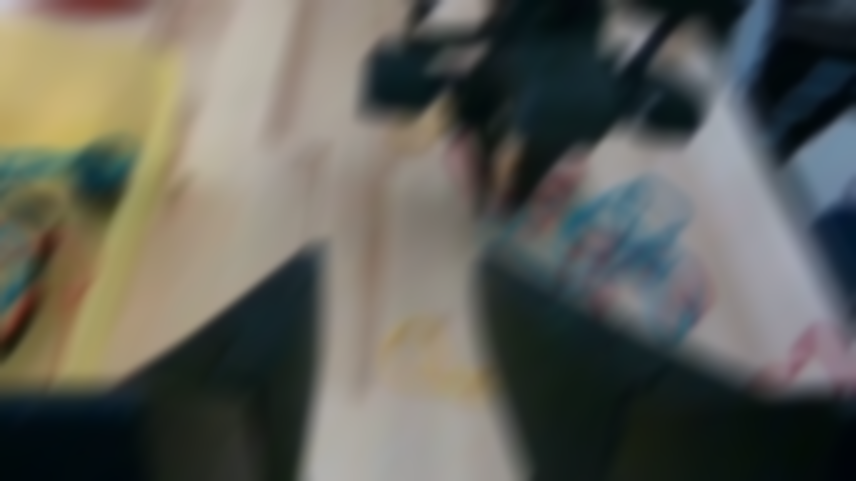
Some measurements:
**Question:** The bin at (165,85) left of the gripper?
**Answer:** Yes.

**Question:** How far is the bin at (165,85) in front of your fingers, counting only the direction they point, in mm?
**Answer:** 218

